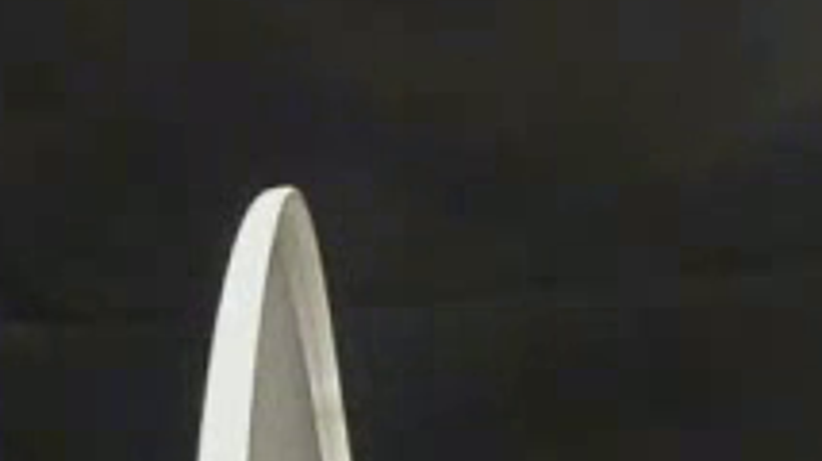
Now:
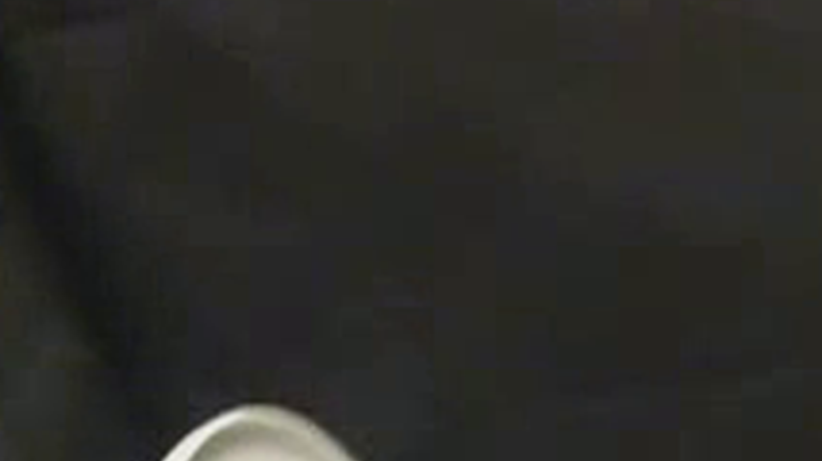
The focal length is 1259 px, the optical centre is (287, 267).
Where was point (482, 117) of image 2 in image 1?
[255, 29]
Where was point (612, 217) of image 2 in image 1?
[382, 134]
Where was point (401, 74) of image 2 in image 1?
out of view
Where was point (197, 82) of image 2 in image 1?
out of view
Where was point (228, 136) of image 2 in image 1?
[0, 43]
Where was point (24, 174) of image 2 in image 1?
out of view
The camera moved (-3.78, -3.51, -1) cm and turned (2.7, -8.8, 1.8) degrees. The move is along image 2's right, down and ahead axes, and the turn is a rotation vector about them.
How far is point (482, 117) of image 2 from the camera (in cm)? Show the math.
Same point in image 1: (255, 29)
Lens distortion: too large to triangulate
Estimated depth ≈ 104.9 cm
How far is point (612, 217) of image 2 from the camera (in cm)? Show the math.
Same point in image 1: (382, 134)
Lens distortion: too large to triangulate
Estimated depth ≈ 104.7 cm
